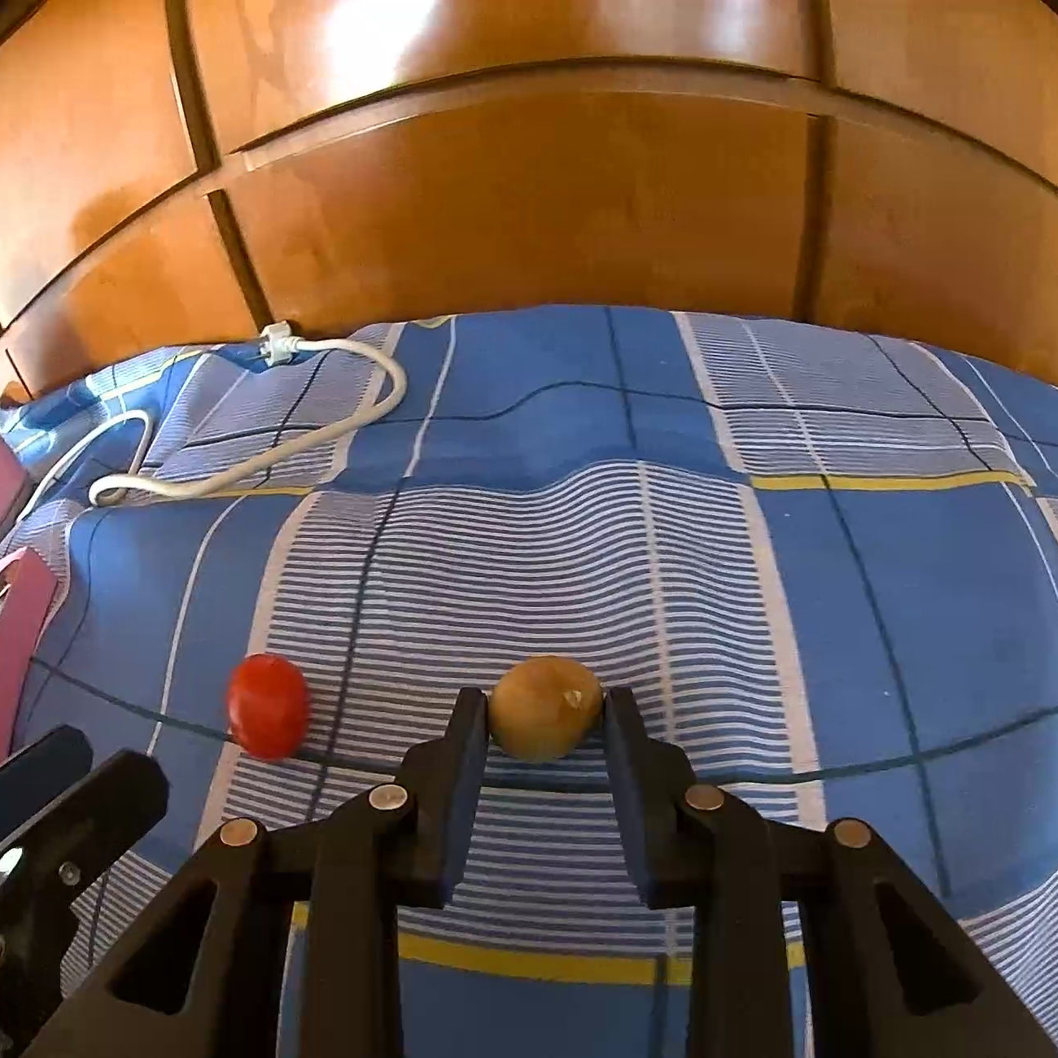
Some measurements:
Question: Which side of the small red tomato-like fruit at (268, 699) would I tap, left or right as seen in the image, to move it closer to the round yellow-brown fruit at (544, 706)?
Answer: Left.

Question: Scanning the picture left to right like English text, which would you reach first, the small red tomato-like fruit at (268, 699) or the round yellow-brown fruit at (544, 706)?
Answer: The small red tomato-like fruit.

